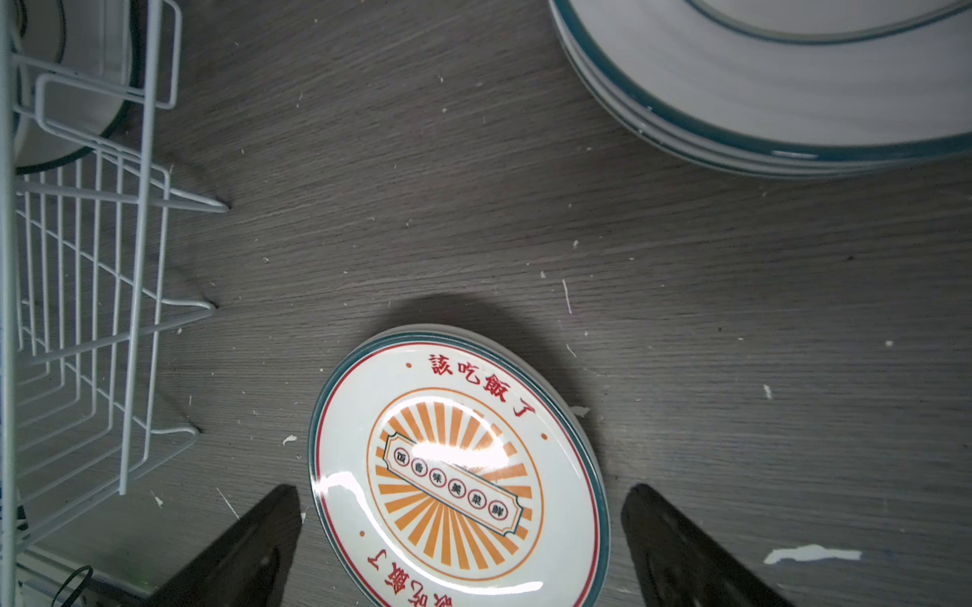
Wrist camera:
- What's the straight-line gap from fingertip to the white plate seen at <457, 485>? No need to be exact.
- Roughly 104 mm.
